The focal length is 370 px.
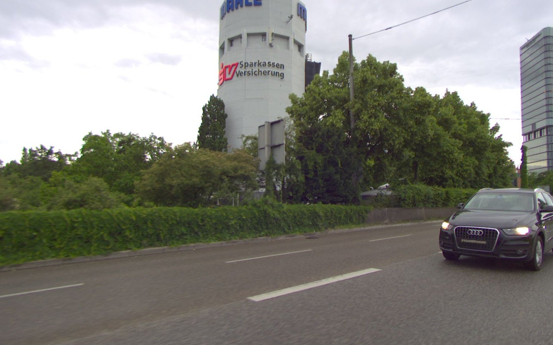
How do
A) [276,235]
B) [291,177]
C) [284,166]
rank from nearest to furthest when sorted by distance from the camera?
[276,235] < [284,166] < [291,177]

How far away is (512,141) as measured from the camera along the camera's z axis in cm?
4297

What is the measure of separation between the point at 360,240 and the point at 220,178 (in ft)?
19.6

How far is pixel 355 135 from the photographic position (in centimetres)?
2224

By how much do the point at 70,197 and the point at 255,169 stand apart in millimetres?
8666

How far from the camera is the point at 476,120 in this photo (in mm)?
38111

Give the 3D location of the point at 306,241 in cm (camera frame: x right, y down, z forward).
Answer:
(101, 225, 1225)

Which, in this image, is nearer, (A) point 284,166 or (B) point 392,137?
(A) point 284,166

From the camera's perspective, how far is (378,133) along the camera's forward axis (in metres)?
21.4

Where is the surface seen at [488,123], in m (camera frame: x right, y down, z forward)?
(22.81, -5.11, 39.24)

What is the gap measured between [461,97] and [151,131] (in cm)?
3766

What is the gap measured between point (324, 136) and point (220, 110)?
1587 inches

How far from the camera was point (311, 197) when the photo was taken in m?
18.5

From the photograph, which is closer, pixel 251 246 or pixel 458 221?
pixel 458 221

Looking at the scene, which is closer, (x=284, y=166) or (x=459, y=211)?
(x=459, y=211)

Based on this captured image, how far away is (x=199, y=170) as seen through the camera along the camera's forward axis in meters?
14.6

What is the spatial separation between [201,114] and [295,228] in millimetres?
44879

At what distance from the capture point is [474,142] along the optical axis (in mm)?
37831

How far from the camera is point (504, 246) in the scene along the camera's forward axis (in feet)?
22.3

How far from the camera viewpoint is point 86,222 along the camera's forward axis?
9990 millimetres

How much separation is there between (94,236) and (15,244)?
1.76m

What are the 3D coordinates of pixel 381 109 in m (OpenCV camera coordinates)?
(6.19, -3.62, 21.71)

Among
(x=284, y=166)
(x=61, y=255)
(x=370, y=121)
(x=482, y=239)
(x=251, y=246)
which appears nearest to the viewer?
(x=482, y=239)
